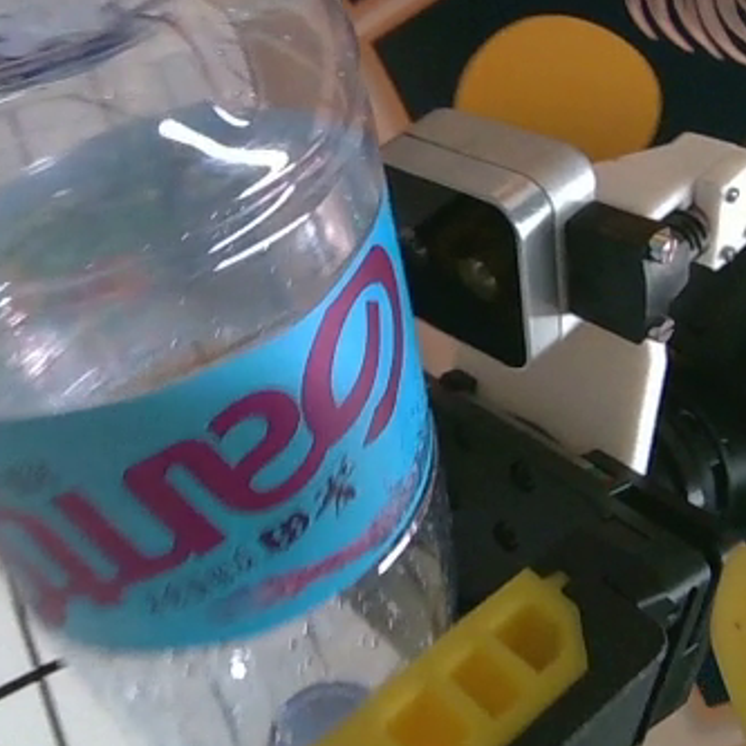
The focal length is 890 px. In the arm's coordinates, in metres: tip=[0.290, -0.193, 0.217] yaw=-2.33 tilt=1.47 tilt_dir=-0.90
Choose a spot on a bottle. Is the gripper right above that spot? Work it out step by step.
Bottle: pixel (95, 182)
Where the gripper would land: left of the picture
Error right in the picture ≈ -0.037 m (measured parallel to the ground, though from here the point appears right of the landing spot)
Error up in the picture ≈ 0.029 m
Picture right, in the arm's axes = (cos(yaw), sin(yaw)) = (cos(-2.33), sin(-2.33)) = (-0.688, -0.725)
Picture up, in the arm's axes = (-sin(yaw), cos(yaw)) = (0.725, -0.688)
Move = error right * picture right + error up * picture up = -0.037 * (-0.688, -0.725) + 0.029 * (0.725, -0.688) = (0.046, 0.007) m
New position = tip + move = (0.290, -0.193) + (0.046, 0.007) = (0.336, -0.186) m
Distance to move = sqrt(0.046^2 + 0.007^2) = 0.047 m
Lined up (within 0.02 m)? 0.047 >= 0.02, so no
